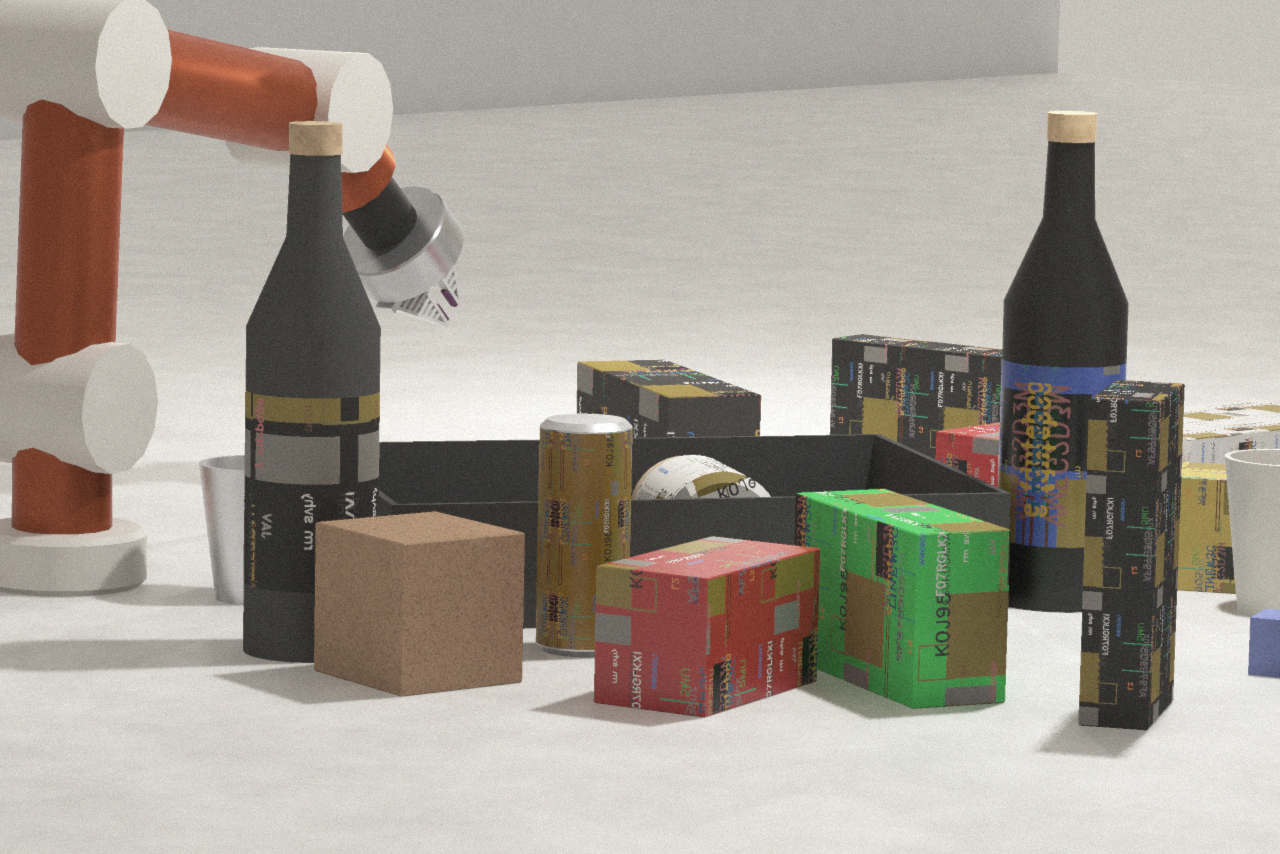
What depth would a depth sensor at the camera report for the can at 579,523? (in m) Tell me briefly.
Approximately 2.71 m.
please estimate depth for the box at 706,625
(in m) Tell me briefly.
Maybe 2.55 m.
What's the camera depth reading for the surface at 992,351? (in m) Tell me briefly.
It's roughly 3.48 m from the lens.
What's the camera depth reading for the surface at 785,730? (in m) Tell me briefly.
Maybe 2.53 m.
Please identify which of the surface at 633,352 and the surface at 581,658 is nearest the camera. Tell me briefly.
The surface at 581,658 is closer.
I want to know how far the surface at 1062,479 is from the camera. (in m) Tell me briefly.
Roughly 2.89 m from the viewpoint.
